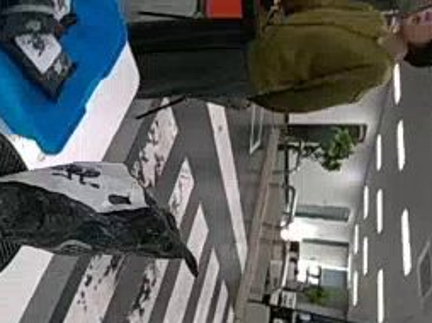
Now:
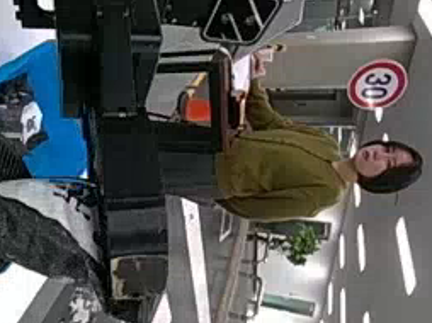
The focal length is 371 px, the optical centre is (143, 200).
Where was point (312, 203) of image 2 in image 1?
[353, 87]
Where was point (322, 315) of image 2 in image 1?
[357, 220]
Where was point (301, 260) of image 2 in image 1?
[336, 166]
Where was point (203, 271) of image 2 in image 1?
[235, 183]
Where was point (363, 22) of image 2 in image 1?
out of view
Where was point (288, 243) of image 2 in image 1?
[321, 150]
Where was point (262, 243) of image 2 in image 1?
[294, 152]
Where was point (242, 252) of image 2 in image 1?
[273, 163]
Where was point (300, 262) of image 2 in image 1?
[334, 168]
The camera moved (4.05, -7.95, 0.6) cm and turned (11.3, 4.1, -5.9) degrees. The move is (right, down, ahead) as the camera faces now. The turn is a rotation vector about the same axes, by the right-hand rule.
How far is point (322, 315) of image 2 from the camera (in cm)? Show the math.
Match in image 1: (357, 220)
Lens distortion: small
With the camera's turn undone = (357, 220) rotated by (-11.3, -4.1, 5.9) degrees = (323, 314)
Parallax in x = 323 - 322 = 1 px, too small to triangulate
Depth by eye ~ 784.8 cm
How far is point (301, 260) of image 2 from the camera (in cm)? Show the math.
Match in image 1: (336, 166)
Lens distortion: small
With the camera's turn undone = (336, 166) rotated by (-11.3, -4.1, 5.9) degrees = (303, 257)
Parallax in y = 257 - 260 = -3 px, too small to triangulate
Depth by eye ~ 811.4 cm
